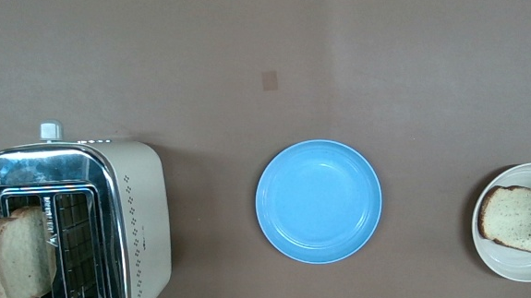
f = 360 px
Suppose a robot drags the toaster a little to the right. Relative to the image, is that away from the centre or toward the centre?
toward the centre
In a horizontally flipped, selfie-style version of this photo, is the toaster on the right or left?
right
